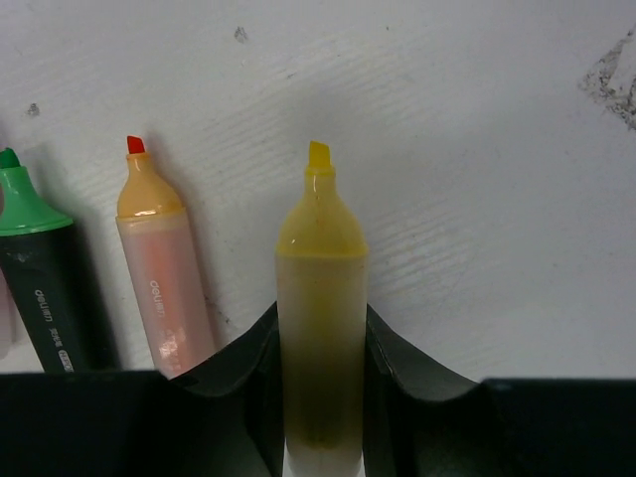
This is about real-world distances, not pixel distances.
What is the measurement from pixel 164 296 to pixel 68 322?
3.6 centimetres

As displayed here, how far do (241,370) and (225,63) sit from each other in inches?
3.96

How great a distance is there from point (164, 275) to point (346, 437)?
0.265ft

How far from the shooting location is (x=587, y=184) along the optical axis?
5.64 inches

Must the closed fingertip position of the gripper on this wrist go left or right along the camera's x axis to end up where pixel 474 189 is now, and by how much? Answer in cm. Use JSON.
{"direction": "right", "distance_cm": 5.6}

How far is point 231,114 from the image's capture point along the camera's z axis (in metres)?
0.134

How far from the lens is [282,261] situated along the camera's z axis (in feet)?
0.341

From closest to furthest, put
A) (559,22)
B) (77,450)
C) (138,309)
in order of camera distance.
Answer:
1. (77,450)
2. (559,22)
3. (138,309)

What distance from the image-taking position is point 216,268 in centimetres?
14.9

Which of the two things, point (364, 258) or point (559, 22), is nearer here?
point (364, 258)

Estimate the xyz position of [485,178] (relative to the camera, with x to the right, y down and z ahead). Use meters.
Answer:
(0.058, -0.024, 0.142)

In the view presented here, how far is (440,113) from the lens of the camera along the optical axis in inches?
5.34

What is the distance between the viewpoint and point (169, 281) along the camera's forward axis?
0.450 ft

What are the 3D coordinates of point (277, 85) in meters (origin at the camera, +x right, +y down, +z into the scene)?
(-0.016, -0.054, 0.132)

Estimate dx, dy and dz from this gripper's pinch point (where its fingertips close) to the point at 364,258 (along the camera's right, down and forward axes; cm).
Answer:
(1.2, -1.4, -4.2)

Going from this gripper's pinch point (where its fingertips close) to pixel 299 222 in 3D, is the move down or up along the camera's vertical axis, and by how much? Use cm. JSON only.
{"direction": "up", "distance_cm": 2.4}

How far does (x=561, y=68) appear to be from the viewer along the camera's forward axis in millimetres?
132

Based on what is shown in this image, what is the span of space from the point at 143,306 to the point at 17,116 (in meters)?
0.078

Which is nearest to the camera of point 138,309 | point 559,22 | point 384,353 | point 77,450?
point 77,450

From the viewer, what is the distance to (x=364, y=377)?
0.114 meters

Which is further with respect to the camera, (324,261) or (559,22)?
(559,22)

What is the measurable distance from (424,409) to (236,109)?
0.380 feet

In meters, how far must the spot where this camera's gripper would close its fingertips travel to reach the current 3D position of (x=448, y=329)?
0.054

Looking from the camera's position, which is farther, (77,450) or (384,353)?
(384,353)

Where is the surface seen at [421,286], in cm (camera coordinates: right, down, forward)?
(3.7, 1.6, 15.3)

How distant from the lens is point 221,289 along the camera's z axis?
151 mm

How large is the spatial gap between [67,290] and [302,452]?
0.098 meters
